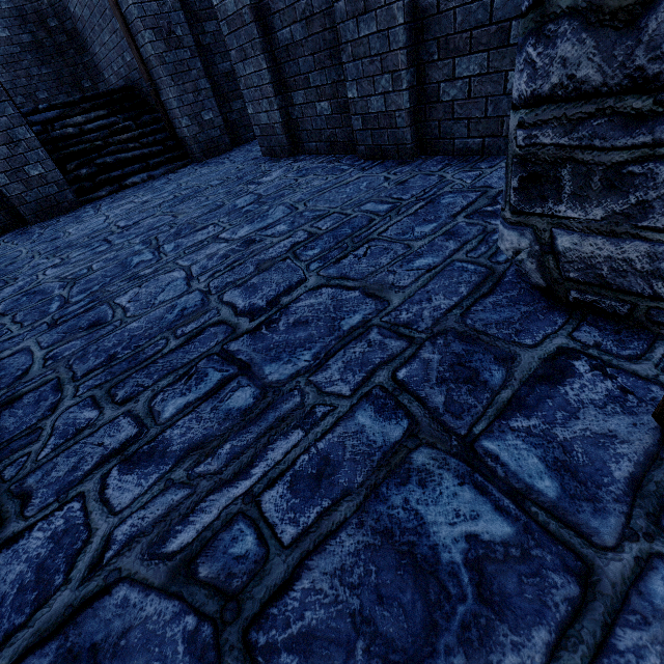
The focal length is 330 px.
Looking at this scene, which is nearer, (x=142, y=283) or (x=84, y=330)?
(x=84, y=330)

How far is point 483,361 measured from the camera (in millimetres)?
1521

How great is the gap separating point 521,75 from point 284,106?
5487 mm

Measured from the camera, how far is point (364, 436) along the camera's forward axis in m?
1.36

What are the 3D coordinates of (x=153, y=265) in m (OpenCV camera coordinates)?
(-1.84, -0.69, 3.41)

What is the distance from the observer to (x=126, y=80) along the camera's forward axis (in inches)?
361

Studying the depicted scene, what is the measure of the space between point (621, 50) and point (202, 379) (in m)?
2.17

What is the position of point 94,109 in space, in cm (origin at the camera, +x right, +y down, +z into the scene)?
(-605, -568, 847)

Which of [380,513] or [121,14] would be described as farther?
[121,14]

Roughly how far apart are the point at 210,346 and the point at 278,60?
5.41 meters

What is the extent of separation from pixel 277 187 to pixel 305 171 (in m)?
0.63

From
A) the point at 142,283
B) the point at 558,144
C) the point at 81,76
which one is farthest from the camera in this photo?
the point at 81,76

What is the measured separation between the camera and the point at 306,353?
1835mm

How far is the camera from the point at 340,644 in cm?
89

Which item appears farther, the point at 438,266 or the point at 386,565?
the point at 438,266

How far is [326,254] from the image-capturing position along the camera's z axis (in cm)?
271

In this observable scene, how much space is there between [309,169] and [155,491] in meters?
4.85

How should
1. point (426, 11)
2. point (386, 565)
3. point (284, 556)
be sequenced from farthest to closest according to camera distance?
point (426, 11) > point (284, 556) > point (386, 565)

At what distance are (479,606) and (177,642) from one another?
872mm

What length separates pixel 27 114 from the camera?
26.1ft

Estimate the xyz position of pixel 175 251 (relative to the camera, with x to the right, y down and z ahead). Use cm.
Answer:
(-168, -86, 357)

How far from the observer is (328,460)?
132 centimetres

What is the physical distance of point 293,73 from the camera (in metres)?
5.18
